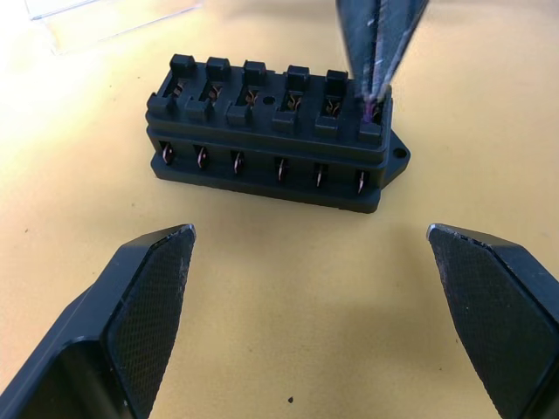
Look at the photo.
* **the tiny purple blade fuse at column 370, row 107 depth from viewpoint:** 11.0 centimeters.
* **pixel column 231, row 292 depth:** 11.5 centimeters.
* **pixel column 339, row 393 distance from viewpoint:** 9.8 centimeters.
